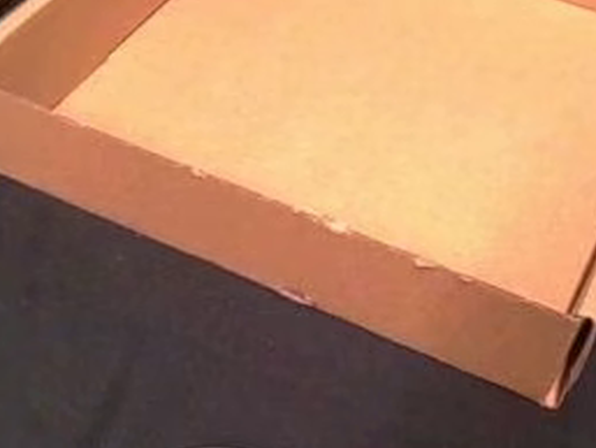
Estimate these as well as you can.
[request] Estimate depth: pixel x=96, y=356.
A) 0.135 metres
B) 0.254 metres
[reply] B
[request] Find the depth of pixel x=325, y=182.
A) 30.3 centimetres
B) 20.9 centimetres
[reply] A
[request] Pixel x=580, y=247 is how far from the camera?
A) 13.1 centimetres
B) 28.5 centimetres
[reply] B
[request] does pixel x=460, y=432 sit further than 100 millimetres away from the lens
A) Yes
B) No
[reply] A
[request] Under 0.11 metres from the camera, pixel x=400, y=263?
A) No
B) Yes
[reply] A
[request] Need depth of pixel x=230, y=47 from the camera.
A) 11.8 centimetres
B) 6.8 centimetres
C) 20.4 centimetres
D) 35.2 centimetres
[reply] D
